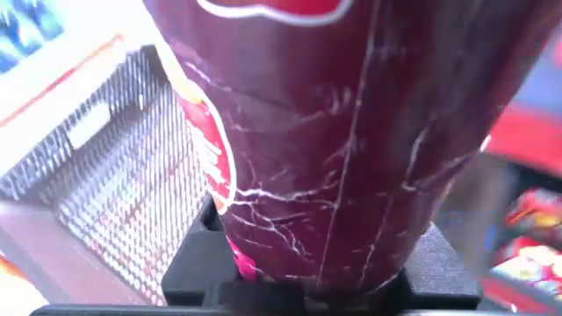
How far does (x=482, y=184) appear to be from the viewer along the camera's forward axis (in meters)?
0.29

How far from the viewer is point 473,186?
11.61 inches

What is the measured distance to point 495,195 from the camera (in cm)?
28.4

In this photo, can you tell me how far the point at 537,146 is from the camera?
0.27 metres

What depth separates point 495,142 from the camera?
281 millimetres

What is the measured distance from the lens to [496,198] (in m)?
0.28
